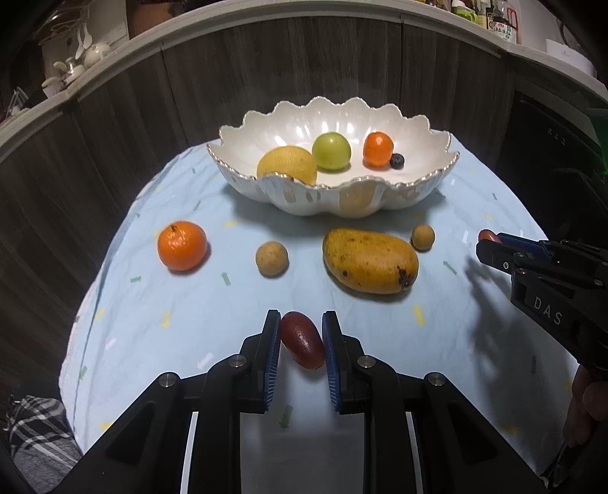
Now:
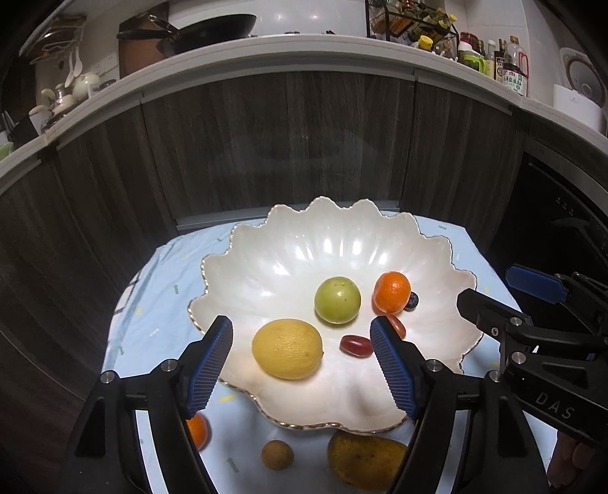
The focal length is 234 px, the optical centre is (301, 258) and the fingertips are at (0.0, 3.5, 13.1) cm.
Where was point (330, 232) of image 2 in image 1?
[327, 118]
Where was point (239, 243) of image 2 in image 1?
[250, 122]
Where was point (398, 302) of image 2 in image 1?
[382, 152]
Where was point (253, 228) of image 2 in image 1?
[261, 115]
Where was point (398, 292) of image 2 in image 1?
[381, 144]
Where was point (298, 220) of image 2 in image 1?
[299, 112]
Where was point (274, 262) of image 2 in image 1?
[276, 135]
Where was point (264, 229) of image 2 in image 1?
[270, 117]
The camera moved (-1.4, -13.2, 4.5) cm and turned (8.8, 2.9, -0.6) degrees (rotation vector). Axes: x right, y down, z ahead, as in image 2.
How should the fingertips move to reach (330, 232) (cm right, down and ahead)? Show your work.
Same point in image 1: (327, 118)
Lens distortion: too large to triangulate
Depth ~ 31.2 cm
Right of the camera = (x - centre x) * depth / focal length = (330 - 301) * 31.2 / 234 = 3.9 cm
Down from the camera = (y - centre y) * depth / focal length = (232 - 258) * 31.2 / 234 = -3.5 cm
Offset = (right, down, depth) - fingertips = (3.9, -3.5, 31.2) - (0.0, 3.5, 13.1) = (3.9, -7.0, 18.1) cm
Would closing now pinch that exact spot? no
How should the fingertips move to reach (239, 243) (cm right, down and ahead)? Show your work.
Same point in image 1: (250, 122)
Lens distortion: too large to triangulate
Depth ~ 27.0 cm
Right of the camera = (x - centre x) * depth / focal length = (239 - 301) * 27.0 / 234 = -7.2 cm
Down from the camera = (y - centre y) * depth / focal length = (243 - 258) * 27.0 / 234 = -1.7 cm
Offset = (right, down, depth) - fingertips = (-7.2, -1.7, 27.0) - (0.0, 3.5, 13.1) = (-7.2, -5.2, 13.9) cm
Would closing now pinch that exact spot? no
